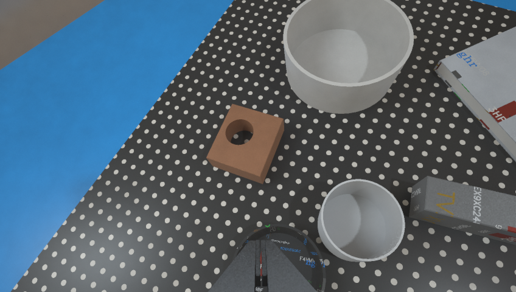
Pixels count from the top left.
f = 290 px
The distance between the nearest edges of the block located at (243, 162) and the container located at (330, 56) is 0.038 metres.
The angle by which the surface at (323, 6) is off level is 88°.
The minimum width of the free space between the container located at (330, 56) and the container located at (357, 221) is 0.082 metres.
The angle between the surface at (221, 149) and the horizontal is 0°.
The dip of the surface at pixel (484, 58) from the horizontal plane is 0°.
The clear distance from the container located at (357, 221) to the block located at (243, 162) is 0.059 metres.
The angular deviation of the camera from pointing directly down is 24°.
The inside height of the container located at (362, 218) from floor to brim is 0.040 metres.
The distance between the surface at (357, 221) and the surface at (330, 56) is 0.183 metres.
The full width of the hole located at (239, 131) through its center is 0.027 metres.
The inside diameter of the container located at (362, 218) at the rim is 0.057 metres.
